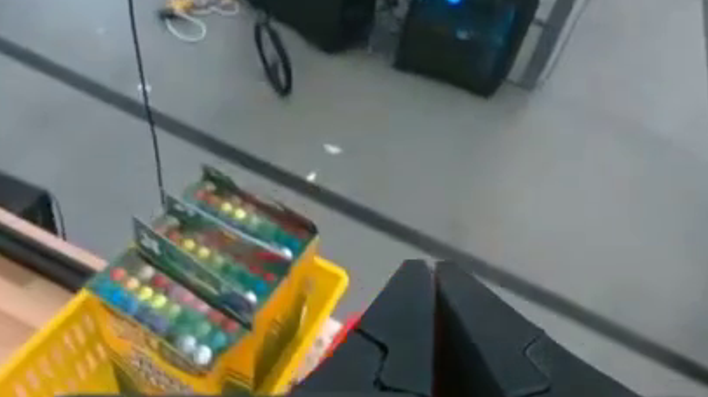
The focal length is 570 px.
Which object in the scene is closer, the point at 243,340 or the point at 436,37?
the point at 243,340

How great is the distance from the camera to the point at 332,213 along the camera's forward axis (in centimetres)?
175.7

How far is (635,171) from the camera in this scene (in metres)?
2.209

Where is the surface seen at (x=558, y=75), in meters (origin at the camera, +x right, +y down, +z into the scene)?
(0.987, -0.592, 2.647)

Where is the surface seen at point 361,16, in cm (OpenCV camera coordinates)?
(3.6, -78.8, 242.1)

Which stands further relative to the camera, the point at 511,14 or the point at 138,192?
the point at 511,14

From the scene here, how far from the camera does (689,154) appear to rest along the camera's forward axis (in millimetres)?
2383

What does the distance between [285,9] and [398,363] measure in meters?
2.527

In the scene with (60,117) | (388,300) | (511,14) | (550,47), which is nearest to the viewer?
(388,300)

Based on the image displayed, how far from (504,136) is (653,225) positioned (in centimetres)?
63.7

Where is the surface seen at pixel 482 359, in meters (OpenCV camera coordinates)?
(0.015, 0.019, 0.067)

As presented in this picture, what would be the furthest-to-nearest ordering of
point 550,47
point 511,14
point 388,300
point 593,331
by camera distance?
point 550,47 > point 511,14 > point 593,331 > point 388,300

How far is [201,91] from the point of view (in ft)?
6.793

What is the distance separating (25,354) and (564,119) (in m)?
2.404

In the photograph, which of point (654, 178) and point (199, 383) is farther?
point (654, 178)

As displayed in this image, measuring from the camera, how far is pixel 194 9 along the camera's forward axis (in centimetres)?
247.0

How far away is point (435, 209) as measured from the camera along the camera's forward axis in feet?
6.067

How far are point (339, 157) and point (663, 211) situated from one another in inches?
48.82

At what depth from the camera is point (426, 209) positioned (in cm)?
184.3

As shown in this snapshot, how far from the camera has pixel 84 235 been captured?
1.549 m

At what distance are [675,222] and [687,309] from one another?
0.424 m

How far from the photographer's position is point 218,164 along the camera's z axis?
1.826 m

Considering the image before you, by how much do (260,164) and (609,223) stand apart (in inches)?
48.50
